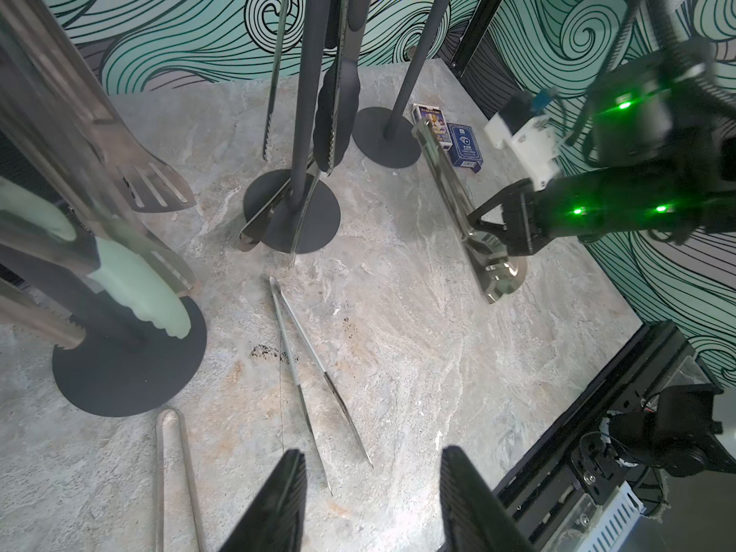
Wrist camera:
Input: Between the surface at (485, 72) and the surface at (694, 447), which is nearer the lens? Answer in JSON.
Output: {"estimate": "surface at (694, 447)"}
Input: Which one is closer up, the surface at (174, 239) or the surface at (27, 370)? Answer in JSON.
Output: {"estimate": "surface at (27, 370)"}
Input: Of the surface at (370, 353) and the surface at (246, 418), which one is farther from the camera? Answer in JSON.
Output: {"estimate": "surface at (370, 353)"}
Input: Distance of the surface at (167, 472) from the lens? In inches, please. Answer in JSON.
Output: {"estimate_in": 12.2}
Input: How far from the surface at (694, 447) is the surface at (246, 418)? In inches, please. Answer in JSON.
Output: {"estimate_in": 20.2}
